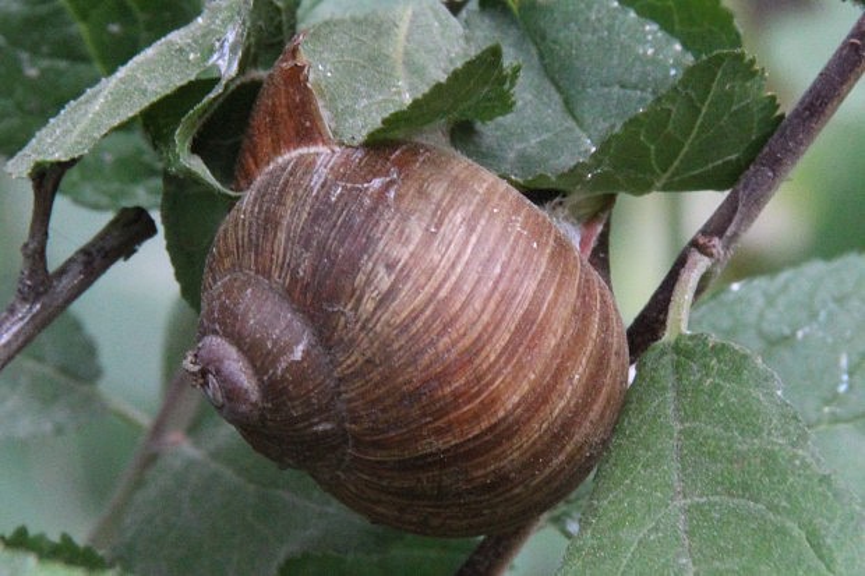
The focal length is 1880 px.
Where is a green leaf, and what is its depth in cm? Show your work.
Position in the image: (684, 135)
Edges: (539, 186), (765, 94)
Apparent span = √((765 - 539)² + (186 - 94)²) = 244 px
Real span ≈ 2.1 cm
Depth = focal length × real span / apparent span = 1880 × 2.1 / 244 = 16.2 cm
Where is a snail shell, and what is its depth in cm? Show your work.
Position in the image: (406, 329)
Edges: (239, 179), (582, 476)
Apparent span = √((582 - 239)² + (476 - 179)²) = 454 px
Real span ≈ 3.5 cm
Depth = focal length × real span / apparent span = 1880 × 3.5 / 454 = 14.5 cm
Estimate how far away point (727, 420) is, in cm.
15.0
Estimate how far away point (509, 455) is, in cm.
14.7
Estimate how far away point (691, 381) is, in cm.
15.4
